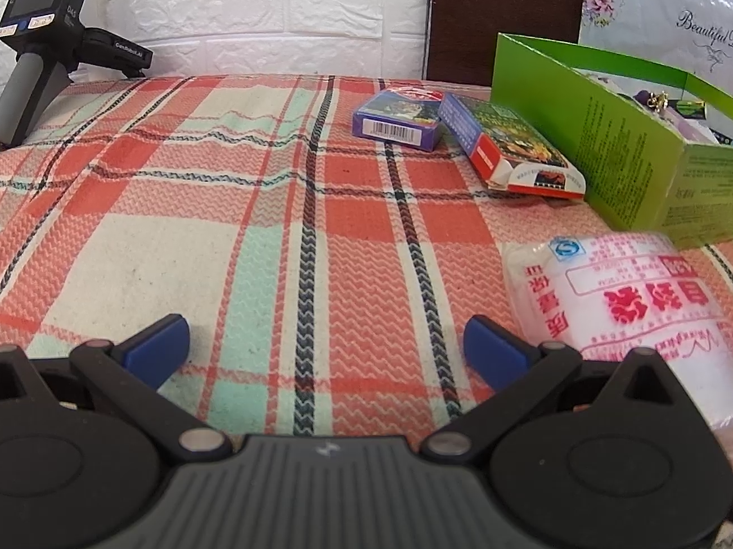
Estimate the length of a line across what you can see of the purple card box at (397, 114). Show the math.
Real span ~ 5.8 cm
Edge pixels: (359, 106), (441, 124)
Span in pixels = sqrt((441 - 359)**2 + (124 - 106)**2) = 84 px
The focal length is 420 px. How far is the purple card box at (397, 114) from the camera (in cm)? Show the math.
Distance from the camera = focal length * real span / span in pixels = 420 * 5.8 / 84 = 29.0 cm
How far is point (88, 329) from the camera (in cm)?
14.2
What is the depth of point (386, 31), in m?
0.413
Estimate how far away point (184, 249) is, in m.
0.183
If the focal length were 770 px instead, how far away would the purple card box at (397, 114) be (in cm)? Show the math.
Distance from the camera = focal length * real span / span in pixels = 770 * 5.8 / 84 = 53.2 cm
